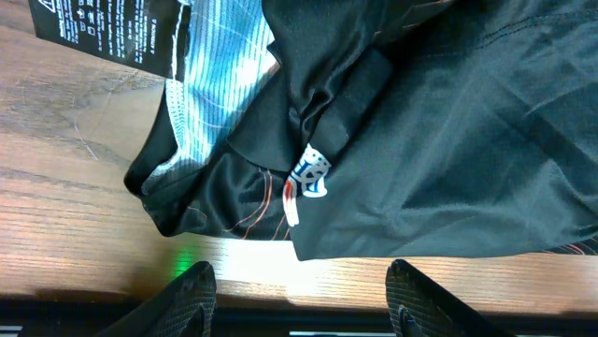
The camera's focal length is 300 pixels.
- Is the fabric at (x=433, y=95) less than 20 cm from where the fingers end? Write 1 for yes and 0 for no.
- 1
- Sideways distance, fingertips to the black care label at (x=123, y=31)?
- About 71 mm to the left.
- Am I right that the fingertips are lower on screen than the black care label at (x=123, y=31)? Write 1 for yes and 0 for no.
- 1.
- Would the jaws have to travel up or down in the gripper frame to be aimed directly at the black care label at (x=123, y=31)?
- Move the gripper up.
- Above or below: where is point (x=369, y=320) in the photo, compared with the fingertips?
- Point (x=369, y=320) appears below the fingertips in the photo.
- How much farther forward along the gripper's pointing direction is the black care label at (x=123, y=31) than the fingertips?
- Approximately 62 mm.
